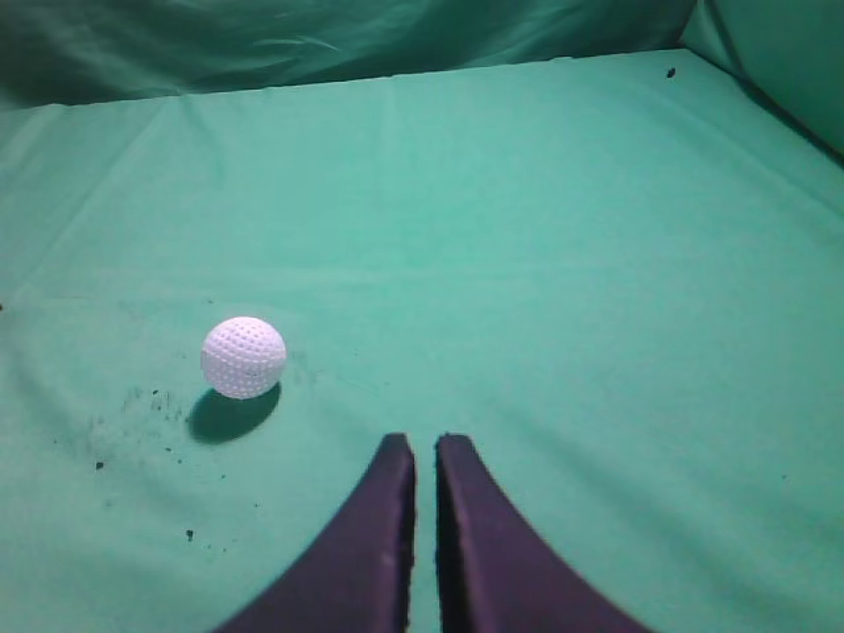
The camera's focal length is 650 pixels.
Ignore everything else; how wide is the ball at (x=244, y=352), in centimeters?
3.9 centimeters wide.
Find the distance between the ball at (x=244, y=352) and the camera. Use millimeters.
301 millimeters or so.
